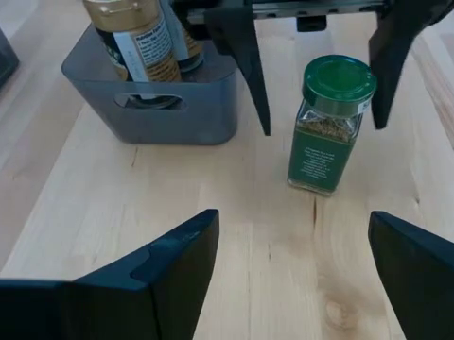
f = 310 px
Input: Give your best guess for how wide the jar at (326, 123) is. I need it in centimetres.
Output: Around 3.9 cm across.
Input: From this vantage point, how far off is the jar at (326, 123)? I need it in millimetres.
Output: 187 mm or so.
